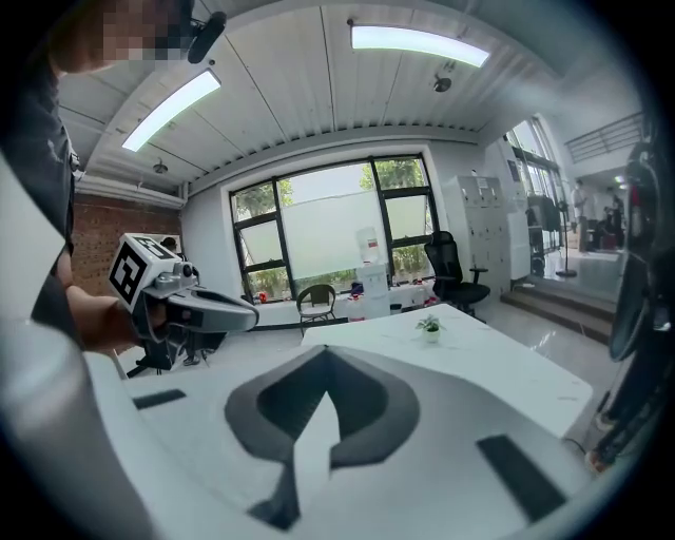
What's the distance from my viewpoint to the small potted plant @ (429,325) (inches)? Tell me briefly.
The estimated depth of the small potted plant @ (429,325) from the camera is 17.1 inches.
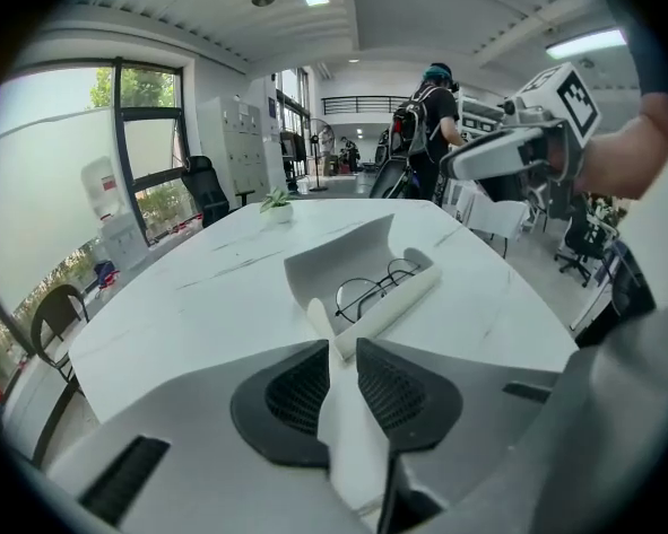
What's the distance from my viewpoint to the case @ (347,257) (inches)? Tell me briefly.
The estimated depth of the case @ (347,257) from the camera is 8.4 inches.
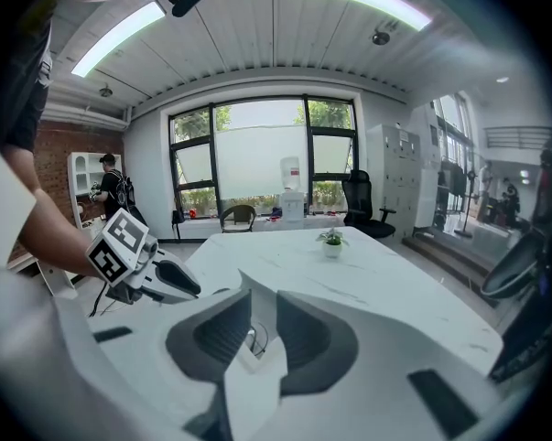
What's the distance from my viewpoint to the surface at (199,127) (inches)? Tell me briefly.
The estimated depth of the surface at (199,127) from the camera is 81.4 inches.
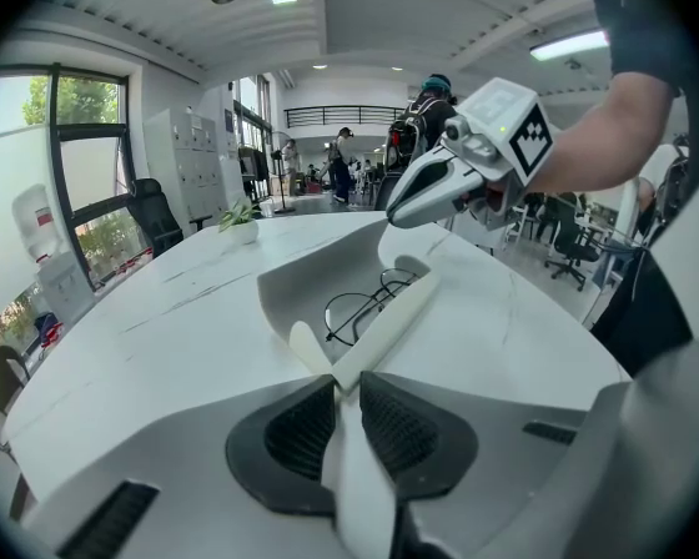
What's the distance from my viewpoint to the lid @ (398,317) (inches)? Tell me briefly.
The estimated depth of the lid @ (398,317) from the camera is 5.8 inches.
